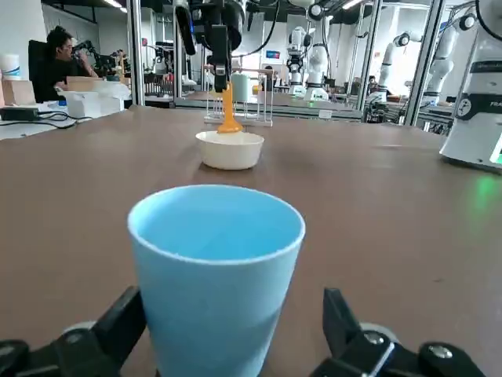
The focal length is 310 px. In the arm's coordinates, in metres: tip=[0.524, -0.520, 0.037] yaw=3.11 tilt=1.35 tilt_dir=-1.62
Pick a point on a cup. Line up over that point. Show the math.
Cup: at (215, 274)
Where the gripper would land: (233, 354)
Gap right in the image ≈ -0.006 m
Gap up in the image ≈ -0.042 m (measured in the arm's xy plane; from this camera angle, the point appears above the landing spot)
Image right, in the arm's axes = (cos(yaw), sin(yaw)) = (cos(3.11), sin(3.11)) = (-1.000, 0.032)
Image up, in the arm's axes = (-sin(yaw), cos(yaw)) = (-0.032, -1.000)
Move = gap right × image right + gap up × image up = -0.006 × (-1.000, 0.032) + (-0.042) × (-0.032, -1.000) = (0.007, 0.042) m
New position = tip + move = (0.524, -0.520) + (0.007, 0.042) = (0.531, -0.478) m
Length of the move = √(0.007² + 0.042²) = 0.043 m
Already lined up (within 0.02 m)? 0.043 ≥ 0.02, so no
